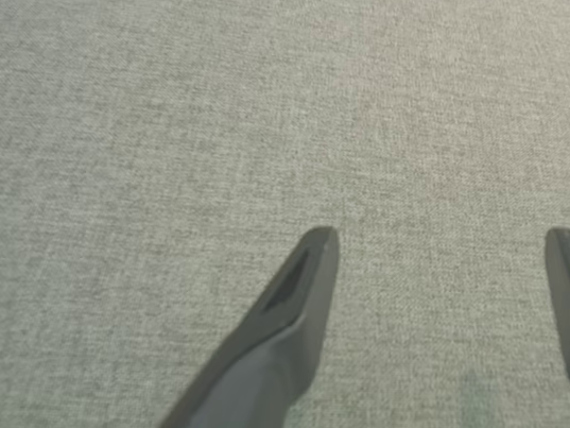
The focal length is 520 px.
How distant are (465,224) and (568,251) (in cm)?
7.0

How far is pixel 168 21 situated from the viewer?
20.8cm

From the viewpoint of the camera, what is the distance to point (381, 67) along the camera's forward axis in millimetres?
199

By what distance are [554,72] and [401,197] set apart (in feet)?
0.348

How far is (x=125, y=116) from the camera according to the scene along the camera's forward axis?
17.7 centimetres

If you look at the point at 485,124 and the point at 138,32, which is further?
the point at 138,32

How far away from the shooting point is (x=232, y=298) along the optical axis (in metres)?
0.142

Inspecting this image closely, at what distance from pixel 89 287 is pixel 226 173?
0.048 metres

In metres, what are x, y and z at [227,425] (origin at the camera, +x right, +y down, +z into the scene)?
(-0.007, 0.028, 0.072)

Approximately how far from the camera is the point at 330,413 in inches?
4.98

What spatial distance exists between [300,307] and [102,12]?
0.166m

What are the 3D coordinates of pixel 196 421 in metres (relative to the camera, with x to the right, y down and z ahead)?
(-0.011, 0.027, 0.071)

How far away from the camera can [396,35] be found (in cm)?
21.3

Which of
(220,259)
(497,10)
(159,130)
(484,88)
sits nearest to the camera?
(220,259)

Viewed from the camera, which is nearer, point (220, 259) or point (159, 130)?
point (220, 259)

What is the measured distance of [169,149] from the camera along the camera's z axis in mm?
170

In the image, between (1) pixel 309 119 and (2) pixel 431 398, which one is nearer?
(2) pixel 431 398

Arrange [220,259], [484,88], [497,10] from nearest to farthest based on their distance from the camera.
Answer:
[220,259]
[484,88]
[497,10]

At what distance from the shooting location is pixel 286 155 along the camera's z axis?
0.558ft

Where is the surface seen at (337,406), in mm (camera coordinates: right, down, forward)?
(13, 47, 127)

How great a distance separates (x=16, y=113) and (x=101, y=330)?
77 mm

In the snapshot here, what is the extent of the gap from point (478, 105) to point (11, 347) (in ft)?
0.527

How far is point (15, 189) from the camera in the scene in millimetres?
160
